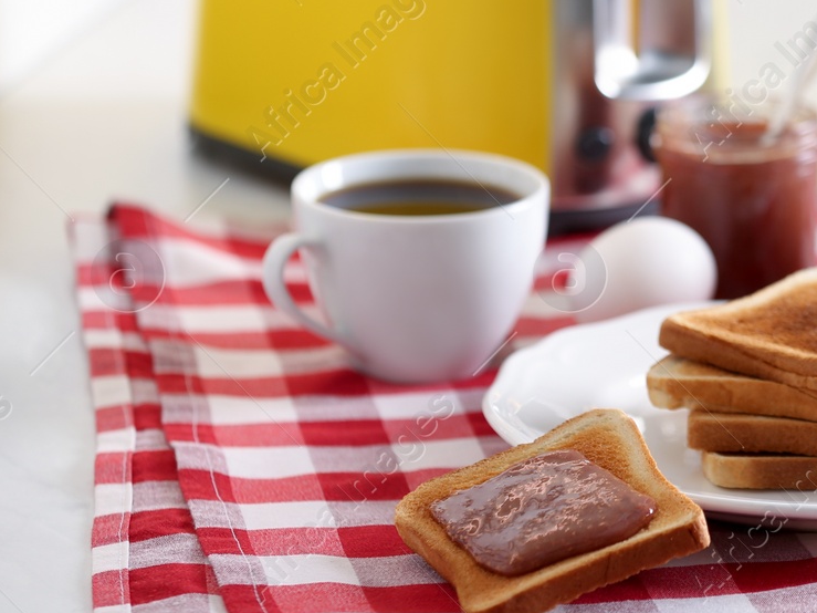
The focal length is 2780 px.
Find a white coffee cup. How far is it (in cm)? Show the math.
Position in the image: (416, 263)
Edges: (263, 281), (543, 246)
Size in pixels = sqrt((543 - 263)^2 + (281 - 246)^2) = 282 px
True size: about 10.4 cm
Distance = focal length * true size / size in pixels = 2780 * 10.4 / 282 = 102.5 cm
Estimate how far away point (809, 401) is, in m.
0.943
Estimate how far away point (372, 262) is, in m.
1.022
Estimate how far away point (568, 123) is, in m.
1.166
